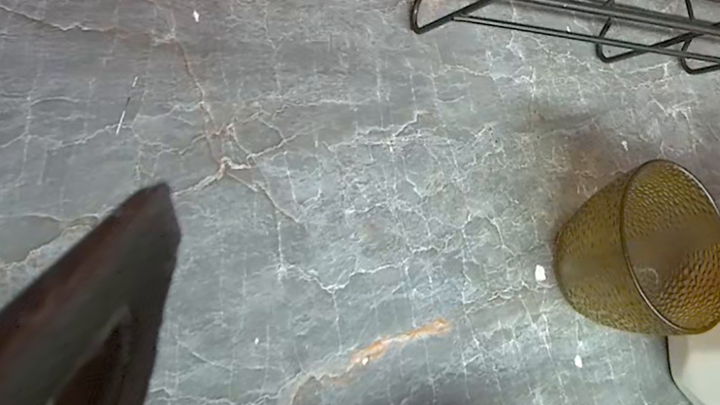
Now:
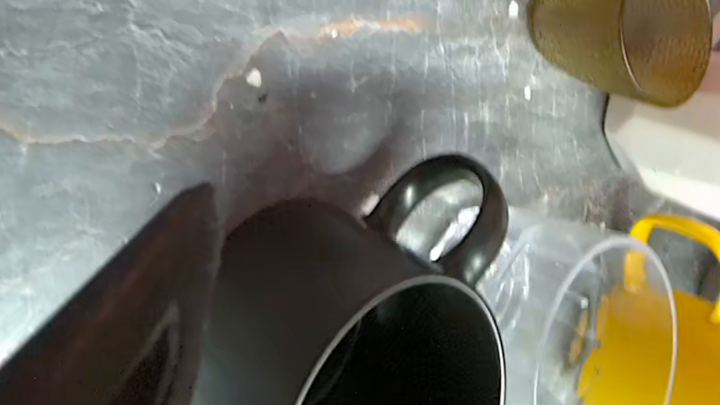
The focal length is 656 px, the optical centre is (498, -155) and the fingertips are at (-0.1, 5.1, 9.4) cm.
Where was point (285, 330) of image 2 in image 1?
out of view
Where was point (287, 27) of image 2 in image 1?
[318, 369]
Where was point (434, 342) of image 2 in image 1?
out of view
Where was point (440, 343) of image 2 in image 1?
out of view
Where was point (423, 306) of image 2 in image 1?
out of view
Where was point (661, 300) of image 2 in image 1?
out of view
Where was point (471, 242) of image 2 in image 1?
out of view
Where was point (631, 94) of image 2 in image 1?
[670, 330]
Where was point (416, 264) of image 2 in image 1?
out of view
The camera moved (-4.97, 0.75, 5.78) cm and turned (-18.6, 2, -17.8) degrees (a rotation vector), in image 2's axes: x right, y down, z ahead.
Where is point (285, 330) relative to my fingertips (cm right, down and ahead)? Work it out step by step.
Match in image 1: out of view, so can't triangulate
Depth by eye: about 20.4 cm
Right of the camera: about -6.6 cm
Down from the camera: about 14.1 cm
Offset = (right, down, depth) - fingertips = (-6.6, 14.1, 20.4) - (-0.1, 5.1, 9.4) = (-6.5, 9.0, 11.0) cm
Would the fingertips close on that exact spot? no
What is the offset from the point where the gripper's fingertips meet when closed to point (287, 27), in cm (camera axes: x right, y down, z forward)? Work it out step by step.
Match in image 1: (318, 369)
Lens distortion: small, but non-square pixels can throw off triangulation
Depth by eye: about 28.6 cm
Right of the camera: about -9.2 cm
Down from the camera: about 7.4 cm
Offset = (right, down, depth) - fingertips = (-9.2, 7.4, 28.6) - (-0.1, 5.1, 9.4) = (-9.1, 2.3, 19.2) cm
Would the fingertips close on that exact spot? no
